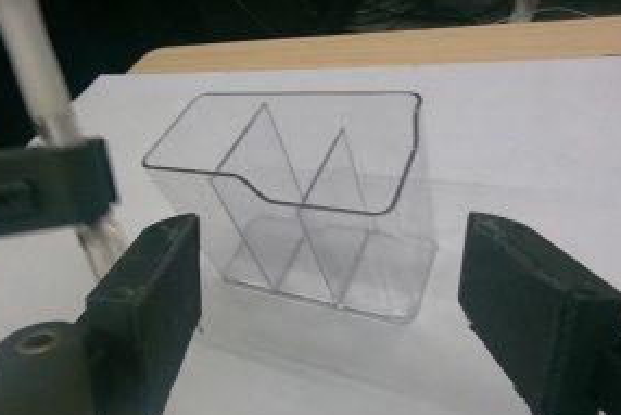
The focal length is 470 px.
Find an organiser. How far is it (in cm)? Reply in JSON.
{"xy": [292, 166], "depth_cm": 27.8}
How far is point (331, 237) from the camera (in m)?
0.211
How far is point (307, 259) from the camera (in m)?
0.235
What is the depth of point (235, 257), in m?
0.270
